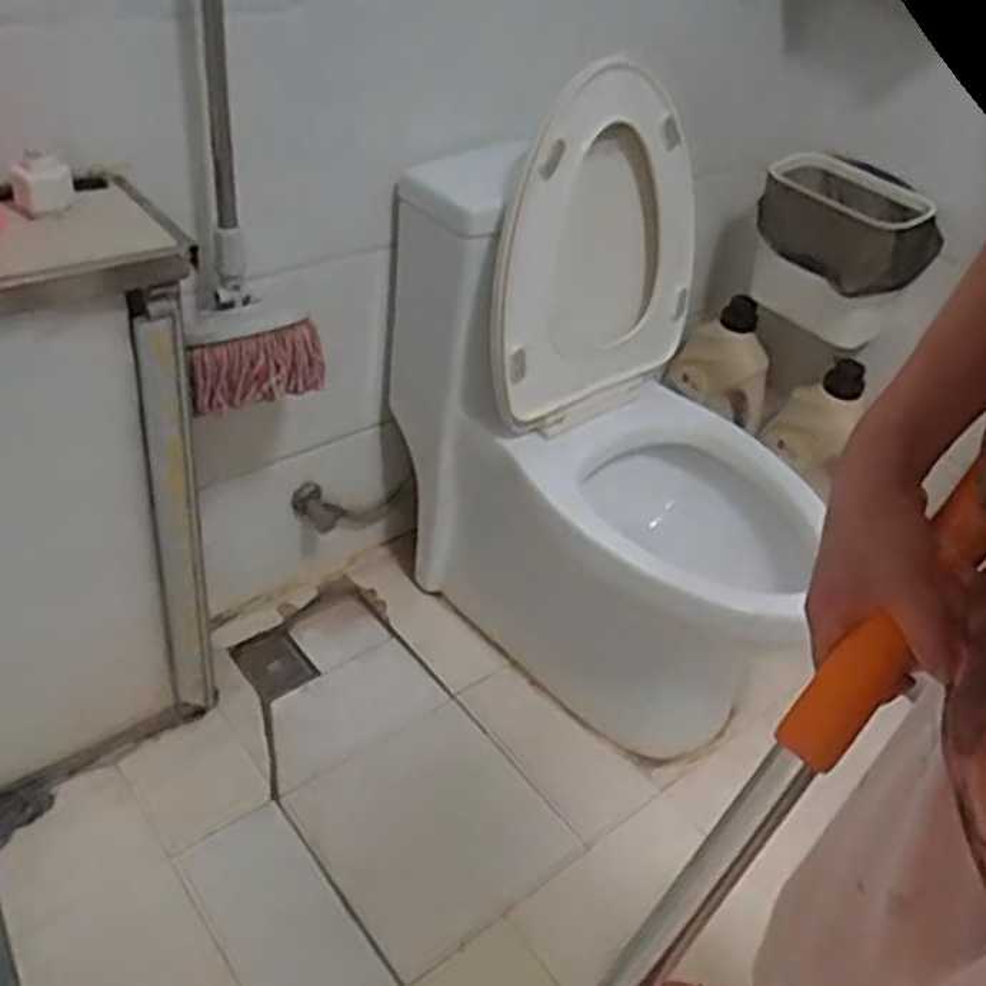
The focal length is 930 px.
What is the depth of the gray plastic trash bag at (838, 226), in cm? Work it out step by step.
Edge pixels: (767, 171), (923, 271)
Actual size ≈ 28.0 cm
Size in pixels = √((923 - 767)² + (271 - 171)²) = 185 px
Depth = focal length · actual size / size in pixels = 930 · 28.0 / 185 = 140.8 cm
